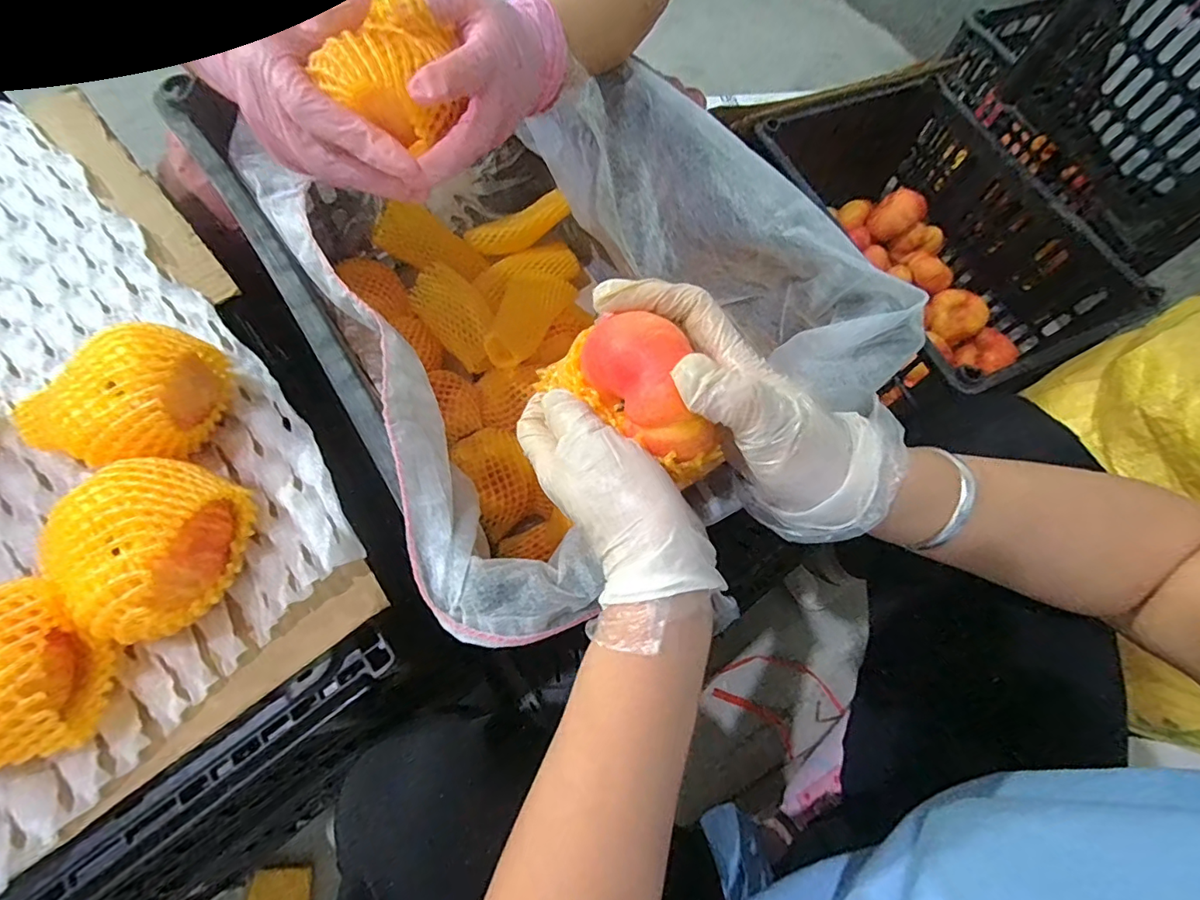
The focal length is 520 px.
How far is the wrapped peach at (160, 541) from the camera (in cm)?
28.3
